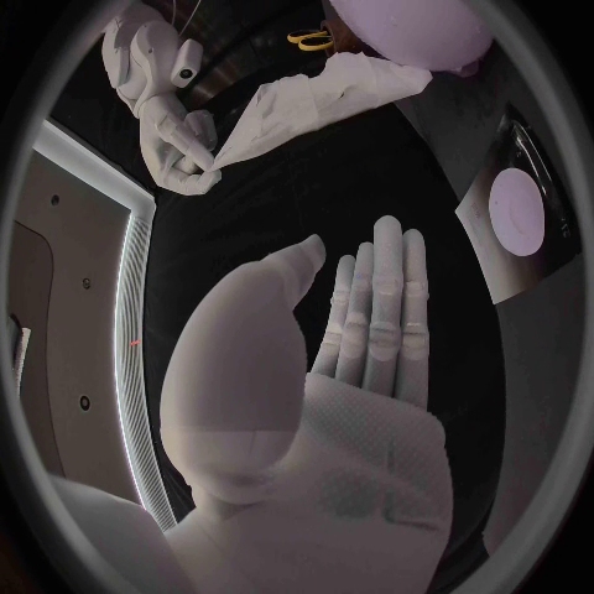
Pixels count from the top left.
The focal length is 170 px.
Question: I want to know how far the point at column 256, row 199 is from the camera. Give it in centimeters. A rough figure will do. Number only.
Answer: 72

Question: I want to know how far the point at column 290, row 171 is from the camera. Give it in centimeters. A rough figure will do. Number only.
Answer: 67

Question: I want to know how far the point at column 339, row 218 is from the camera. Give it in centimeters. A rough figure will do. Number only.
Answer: 57

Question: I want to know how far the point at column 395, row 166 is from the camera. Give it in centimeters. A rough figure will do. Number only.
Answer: 50

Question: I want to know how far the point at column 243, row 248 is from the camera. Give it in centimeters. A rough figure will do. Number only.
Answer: 72

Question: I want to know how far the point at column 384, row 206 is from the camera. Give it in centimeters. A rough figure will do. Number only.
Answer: 51

